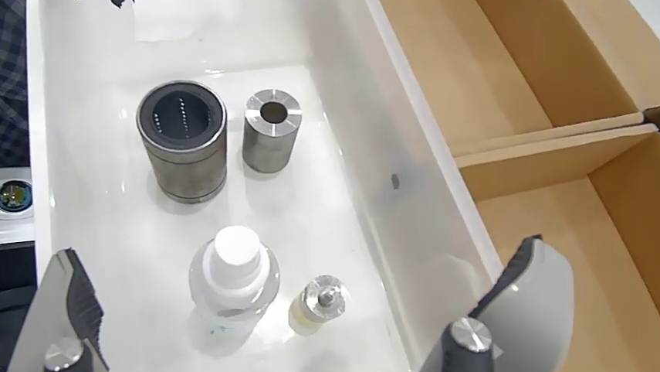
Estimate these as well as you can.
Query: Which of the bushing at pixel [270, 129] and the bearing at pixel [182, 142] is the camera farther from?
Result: The bushing
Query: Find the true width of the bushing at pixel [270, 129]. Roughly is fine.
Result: About 34 mm
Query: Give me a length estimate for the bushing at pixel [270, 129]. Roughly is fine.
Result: About 60 mm
